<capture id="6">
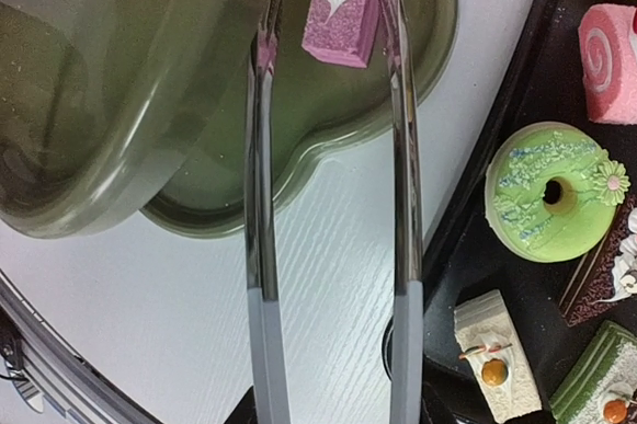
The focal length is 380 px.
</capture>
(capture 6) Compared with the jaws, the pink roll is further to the right in the image.
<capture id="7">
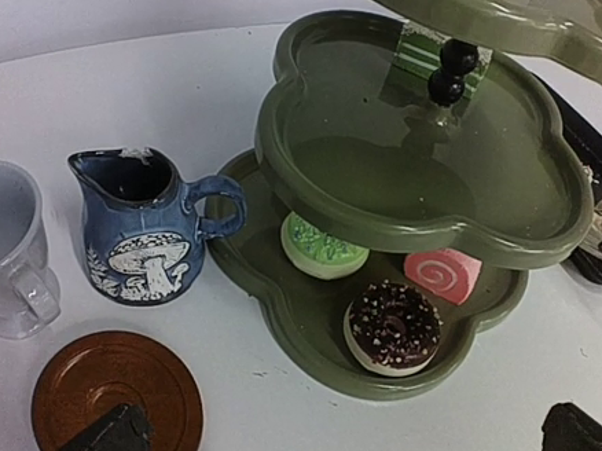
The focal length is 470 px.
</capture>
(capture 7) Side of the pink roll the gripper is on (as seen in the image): left
